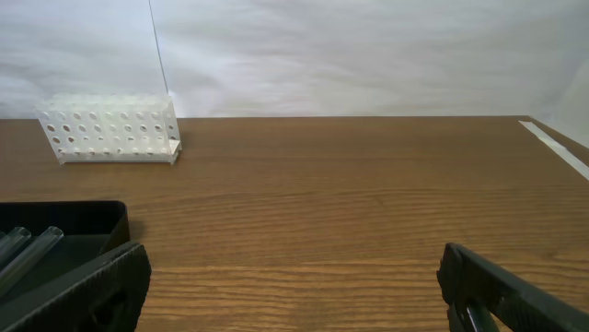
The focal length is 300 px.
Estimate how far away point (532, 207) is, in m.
0.39
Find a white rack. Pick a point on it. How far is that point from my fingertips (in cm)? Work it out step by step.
Where the fingertips would meet: at (296, 258), depth: about 9.8 cm
White rack: at (117, 127), depth: about 42.3 cm
Ahead = object depth - fingertip depth = 42.3 - 9.8 = 32.5 cm
Right of the fingertips: about -25.2 cm
Down from the fingertips: about -8.8 cm
Straight-line distance = sqrt(ahead^2 + right^2 + down^2) = sqrt(32.5^2 + (-25.2)^2 + (-8.8)^2) = 42.1 cm
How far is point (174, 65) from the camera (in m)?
0.56
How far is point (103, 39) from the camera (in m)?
0.53
